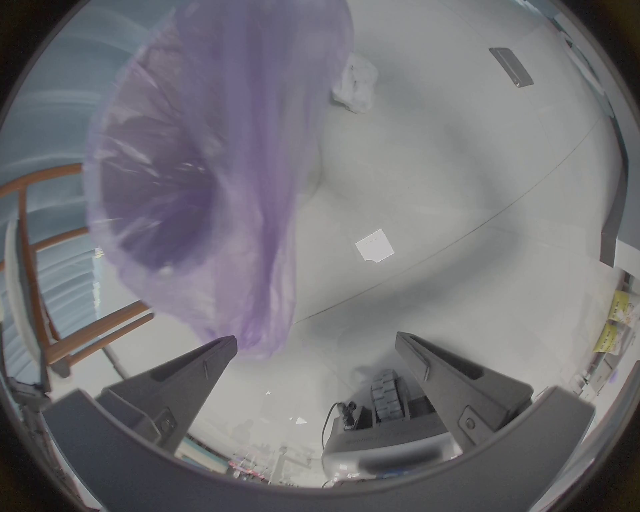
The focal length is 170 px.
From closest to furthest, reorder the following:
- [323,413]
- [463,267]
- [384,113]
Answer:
[384,113]
[463,267]
[323,413]

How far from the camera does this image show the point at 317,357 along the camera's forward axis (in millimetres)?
406

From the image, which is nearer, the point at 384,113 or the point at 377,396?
the point at 384,113

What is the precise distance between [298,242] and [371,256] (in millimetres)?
139

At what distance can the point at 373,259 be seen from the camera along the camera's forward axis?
0.312 meters

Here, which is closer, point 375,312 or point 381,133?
point 381,133

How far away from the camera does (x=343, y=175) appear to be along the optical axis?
0.278 meters

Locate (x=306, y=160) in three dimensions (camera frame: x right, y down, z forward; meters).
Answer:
(-0.021, -0.169, 0.280)

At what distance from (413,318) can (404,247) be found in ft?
0.539

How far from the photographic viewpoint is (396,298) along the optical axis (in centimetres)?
32.6

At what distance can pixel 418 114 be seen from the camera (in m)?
0.221

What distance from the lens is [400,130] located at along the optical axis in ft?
0.780

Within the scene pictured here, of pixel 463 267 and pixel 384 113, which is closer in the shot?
pixel 384 113

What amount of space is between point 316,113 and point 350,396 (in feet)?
2.357

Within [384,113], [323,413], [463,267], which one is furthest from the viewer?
[323,413]

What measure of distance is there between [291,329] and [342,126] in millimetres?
433

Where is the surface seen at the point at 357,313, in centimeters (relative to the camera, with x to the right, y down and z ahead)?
(8.1, 11.9, 34.9)

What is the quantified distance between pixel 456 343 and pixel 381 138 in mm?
493

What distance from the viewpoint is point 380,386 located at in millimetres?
317

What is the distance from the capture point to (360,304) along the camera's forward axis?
0.342 m

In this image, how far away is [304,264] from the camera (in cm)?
33.7

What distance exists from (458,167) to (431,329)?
1.125 ft

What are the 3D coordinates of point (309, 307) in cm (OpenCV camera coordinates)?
(-2.1, 10.9, 36.4)
